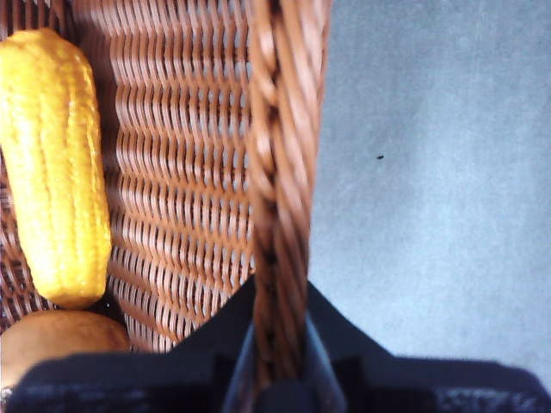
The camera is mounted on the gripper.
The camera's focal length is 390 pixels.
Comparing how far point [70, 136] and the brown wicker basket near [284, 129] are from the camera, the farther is point [70, 136].
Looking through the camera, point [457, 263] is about 31.7 centimetres away.
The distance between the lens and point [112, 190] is 20.2 centimetres.
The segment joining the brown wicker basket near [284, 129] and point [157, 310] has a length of 14.4 centimetres.
